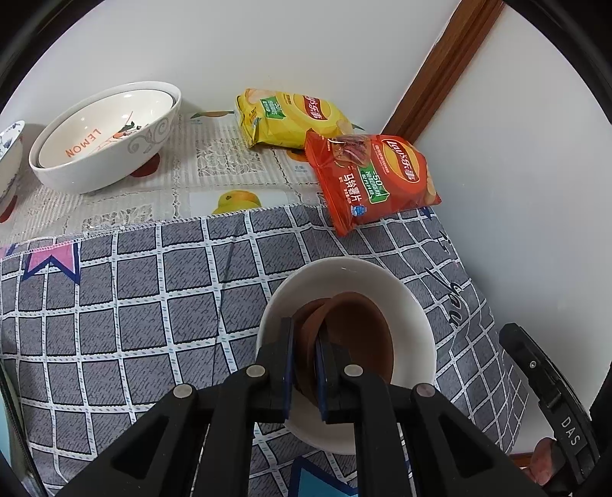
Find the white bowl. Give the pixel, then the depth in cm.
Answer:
[413,306], 15.5 cm

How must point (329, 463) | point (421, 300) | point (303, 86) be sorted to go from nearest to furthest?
point (329, 463)
point (421, 300)
point (303, 86)

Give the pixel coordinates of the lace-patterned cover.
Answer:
(214, 168)

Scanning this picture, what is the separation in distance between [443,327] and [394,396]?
17.8cm

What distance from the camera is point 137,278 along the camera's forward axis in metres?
0.151

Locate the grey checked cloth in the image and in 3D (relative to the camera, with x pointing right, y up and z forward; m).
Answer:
(134,306), at (-0.126, -0.030, 0.141)

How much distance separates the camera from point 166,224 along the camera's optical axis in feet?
0.577

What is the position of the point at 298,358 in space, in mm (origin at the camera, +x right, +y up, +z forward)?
(-2, -43, 105)

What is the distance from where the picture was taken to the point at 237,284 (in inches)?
7.00

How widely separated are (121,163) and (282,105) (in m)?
0.203

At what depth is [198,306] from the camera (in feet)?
0.523

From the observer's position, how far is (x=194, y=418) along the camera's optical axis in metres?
0.058

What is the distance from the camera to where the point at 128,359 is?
0.122m

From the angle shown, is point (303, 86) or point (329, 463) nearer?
point (329, 463)

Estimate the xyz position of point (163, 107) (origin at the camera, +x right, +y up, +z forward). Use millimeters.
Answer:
(-166, 189, 196)

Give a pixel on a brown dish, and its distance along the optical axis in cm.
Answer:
[310,344], 10.0 cm

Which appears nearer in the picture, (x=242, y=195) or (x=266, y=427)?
(x=266, y=427)

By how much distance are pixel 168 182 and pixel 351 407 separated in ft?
0.809

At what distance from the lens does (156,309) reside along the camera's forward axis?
14.8 centimetres

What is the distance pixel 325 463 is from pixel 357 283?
0.141 m

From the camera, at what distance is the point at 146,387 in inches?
4.68
